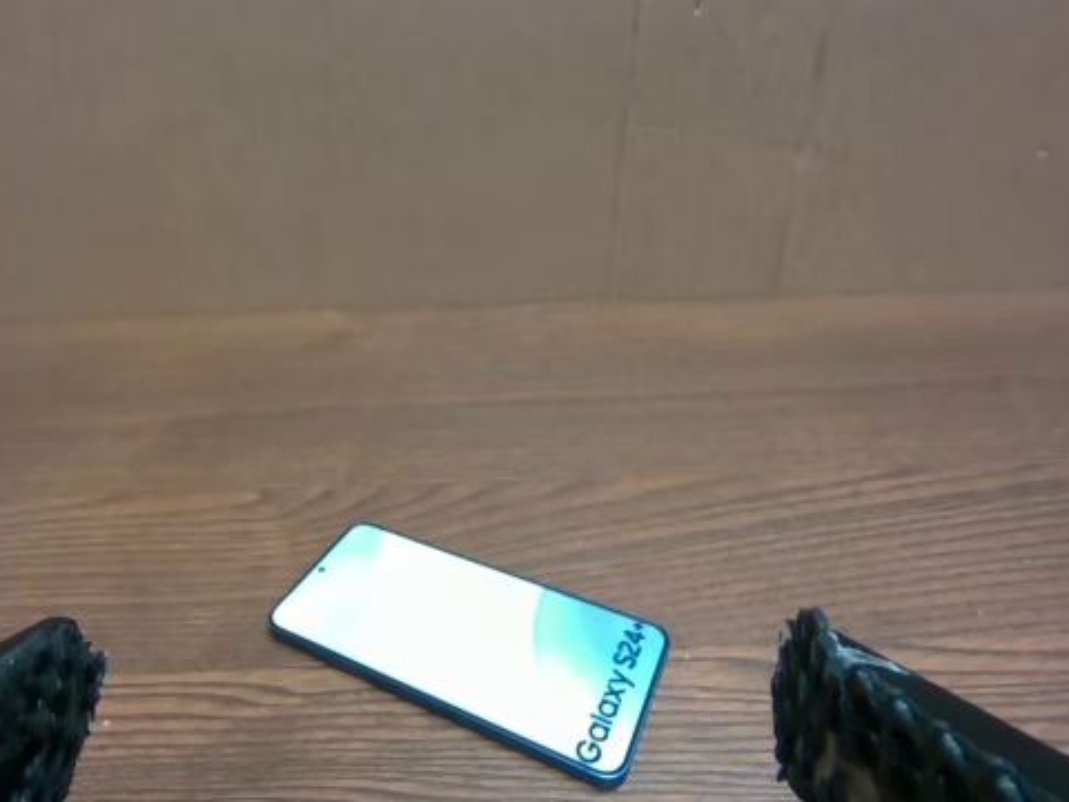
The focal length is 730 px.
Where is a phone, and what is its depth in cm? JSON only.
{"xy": [520, 658], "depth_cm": 28.2}
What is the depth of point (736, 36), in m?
0.526
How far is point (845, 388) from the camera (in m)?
0.479
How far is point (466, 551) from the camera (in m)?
0.353
